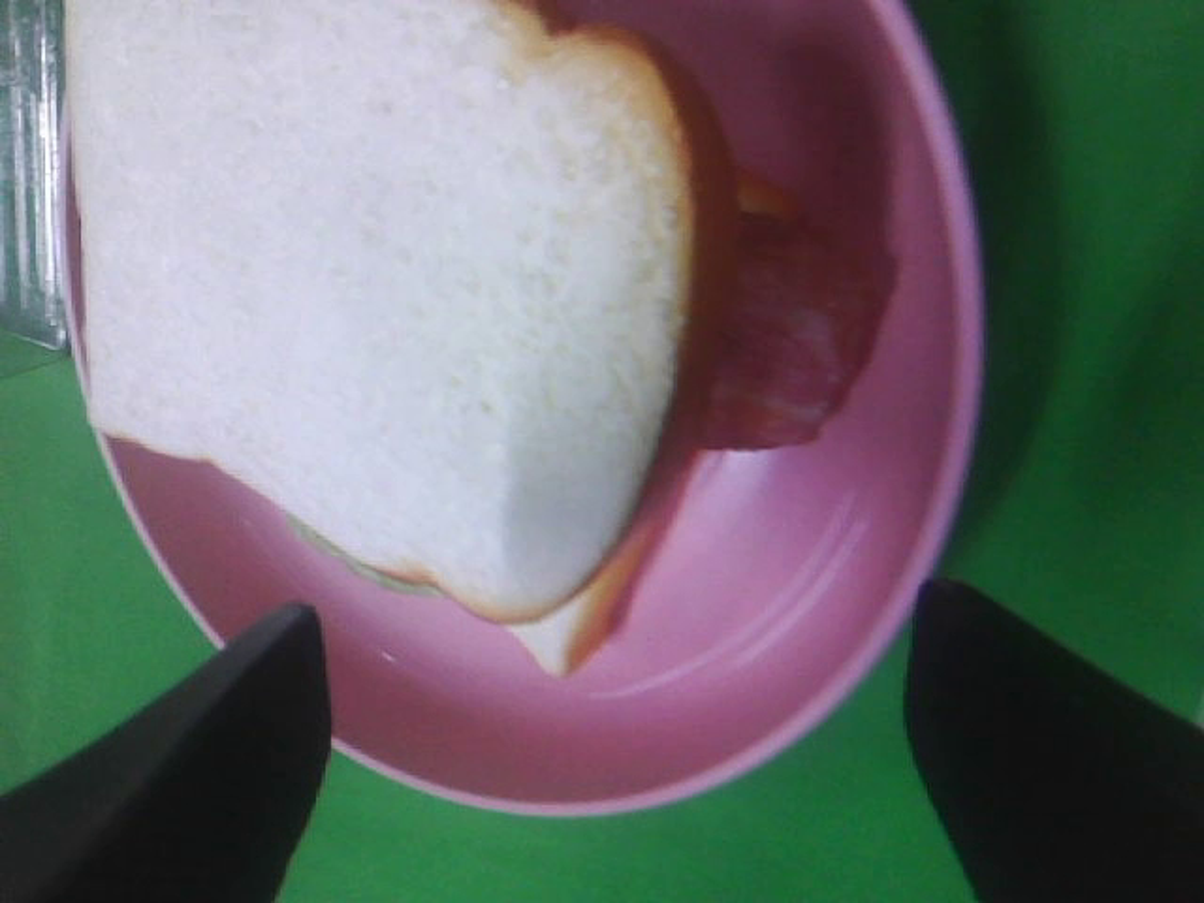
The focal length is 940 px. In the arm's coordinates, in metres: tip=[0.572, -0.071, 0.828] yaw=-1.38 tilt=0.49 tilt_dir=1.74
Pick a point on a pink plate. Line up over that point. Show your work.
Pink plate: at (776, 593)
Where the gripper would land: (779, 458)
Gap right in the picture ~ 0.004 m
Gap up in the picture ~ -0.025 m
Picture right, in the arm's axes = (cos(yaw), sin(yaw)) = (cos(-1.38), sin(-1.38)) = (0.190, -0.982)
Picture up, in the arm's axes = (-sin(yaw), cos(yaw)) = (0.982, 0.190)
Move = gap right * picture right + gap up * picture up = 0.004 * (0.190, -0.982) + (-0.025) * (0.982, 0.190) = (-0.024, -0.009) m
New position = tip + move = (0.572, -0.071) + (-0.024, -0.009) = (0.548, -0.080) m
Distance to move = sqrt((-0.024)**2 + (-0.009)**2) = 0.026 m
Lined up already (within 0.02 m)? 0.026 >= 0.02, so no
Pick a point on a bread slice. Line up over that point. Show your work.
Bread slice: at (407, 245)
Where the gripper would land: (779, 458)
Gap right in the picture ~ -0.050 m
Gap up in the picture ~ 0.044 m
Picture right, in the arm's axes = (cos(yaw), sin(yaw)) = (cos(-1.38), sin(-1.38)) = (0.190, -0.982)
Picture up, in the arm's axes = (-sin(yaw), cos(yaw)) = (0.982, 0.190)
Move = gap right * picture right + gap up * picture up = -0.050 * (0.190, -0.982) + 0.044 * (0.982, 0.190) = (0.034, 0.057) m
New position = tip + move = (0.572, -0.071) + (0.034, 0.057) = (0.606, -0.014) m
Distance to move = sqrt(0.034**2 + 0.057**2) = 0.066 m
Lined up already (within 0.02 m)? 0.066 >= 0.02, so no
